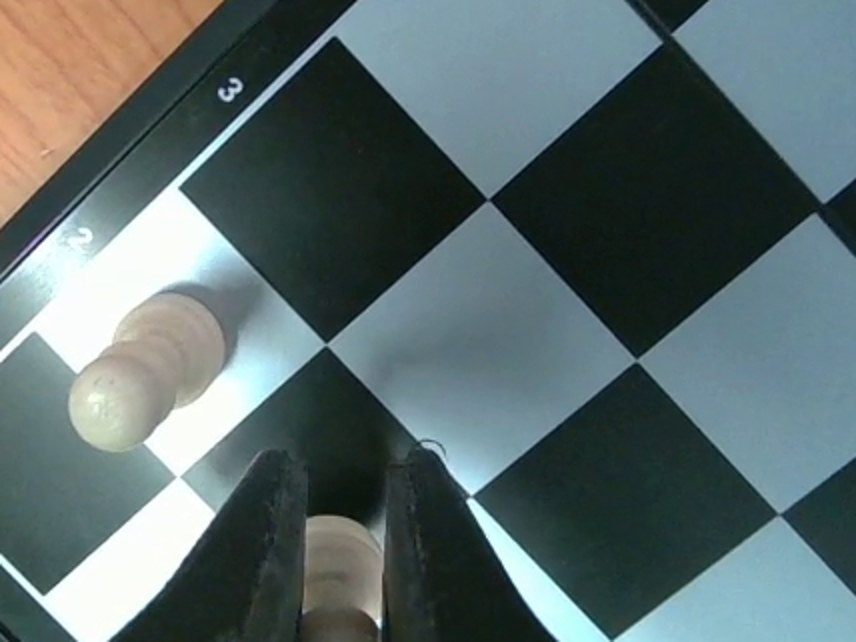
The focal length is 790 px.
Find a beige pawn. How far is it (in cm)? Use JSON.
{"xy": [167, 353], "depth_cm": 10.1}
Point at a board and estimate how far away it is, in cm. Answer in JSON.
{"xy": [563, 173], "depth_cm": 10.9}
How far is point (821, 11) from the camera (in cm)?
10.4
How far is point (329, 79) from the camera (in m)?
0.110
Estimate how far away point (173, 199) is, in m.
0.114
